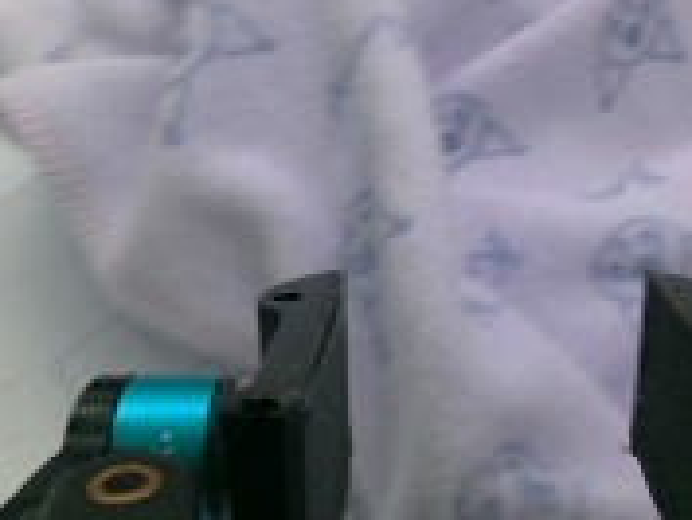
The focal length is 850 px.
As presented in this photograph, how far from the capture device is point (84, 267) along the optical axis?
213mm

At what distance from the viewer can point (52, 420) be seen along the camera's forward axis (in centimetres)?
18.8

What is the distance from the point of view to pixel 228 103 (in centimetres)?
16.5

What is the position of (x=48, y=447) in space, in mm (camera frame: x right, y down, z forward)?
(-63, 40, 184)

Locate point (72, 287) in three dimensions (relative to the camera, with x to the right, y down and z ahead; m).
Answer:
(-0.065, 0.007, 0.209)

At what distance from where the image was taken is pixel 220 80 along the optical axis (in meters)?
0.166

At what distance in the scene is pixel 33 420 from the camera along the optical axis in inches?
7.42

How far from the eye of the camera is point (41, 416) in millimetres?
189

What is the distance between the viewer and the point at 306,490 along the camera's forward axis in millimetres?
76

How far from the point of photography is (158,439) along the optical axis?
8.2 cm

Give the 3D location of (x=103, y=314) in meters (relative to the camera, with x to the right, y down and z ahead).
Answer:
(-0.056, 0.013, 0.204)

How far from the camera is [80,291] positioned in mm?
209
